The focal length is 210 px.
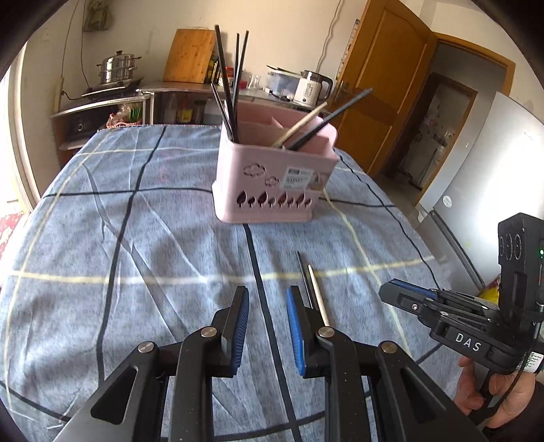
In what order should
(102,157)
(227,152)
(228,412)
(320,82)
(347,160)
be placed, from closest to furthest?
(228,412) < (227,152) < (102,157) < (347,160) < (320,82)

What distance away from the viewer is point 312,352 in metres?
0.07

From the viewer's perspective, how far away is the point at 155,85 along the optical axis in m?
0.87

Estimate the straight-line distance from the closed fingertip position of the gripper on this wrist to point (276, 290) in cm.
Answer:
9.3

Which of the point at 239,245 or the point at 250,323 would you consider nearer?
the point at 250,323

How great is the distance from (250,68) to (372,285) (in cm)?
162.2

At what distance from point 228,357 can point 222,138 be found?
24.2 centimetres

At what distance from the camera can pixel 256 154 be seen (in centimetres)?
21.2

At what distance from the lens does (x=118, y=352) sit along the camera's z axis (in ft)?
0.42

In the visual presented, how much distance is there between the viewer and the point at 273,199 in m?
0.27

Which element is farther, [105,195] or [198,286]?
[105,195]

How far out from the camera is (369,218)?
369 mm

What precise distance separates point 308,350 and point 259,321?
0.13 m

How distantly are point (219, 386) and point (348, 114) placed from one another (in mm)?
1650

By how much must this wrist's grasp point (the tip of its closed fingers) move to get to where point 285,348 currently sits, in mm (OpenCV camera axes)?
(15, 69, 48)

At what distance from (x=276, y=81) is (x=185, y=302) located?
1.48 meters

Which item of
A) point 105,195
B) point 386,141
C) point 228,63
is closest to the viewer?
point 105,195

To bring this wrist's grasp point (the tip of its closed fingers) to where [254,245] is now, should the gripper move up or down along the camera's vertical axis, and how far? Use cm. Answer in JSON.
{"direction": "up", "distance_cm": 2.5}

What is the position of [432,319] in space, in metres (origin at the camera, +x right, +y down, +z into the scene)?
(0.115, 0.058, 0.106)

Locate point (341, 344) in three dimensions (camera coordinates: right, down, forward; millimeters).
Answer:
(27, 40, 69)

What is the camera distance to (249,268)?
0.756ft

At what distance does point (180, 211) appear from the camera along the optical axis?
0.26 m

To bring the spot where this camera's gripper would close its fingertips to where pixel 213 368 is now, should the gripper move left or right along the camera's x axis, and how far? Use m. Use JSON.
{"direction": "left", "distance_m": 0.020}

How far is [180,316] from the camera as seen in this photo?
171mm

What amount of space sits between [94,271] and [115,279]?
0.03m

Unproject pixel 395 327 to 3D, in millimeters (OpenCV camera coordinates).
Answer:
(163, 116, 218)
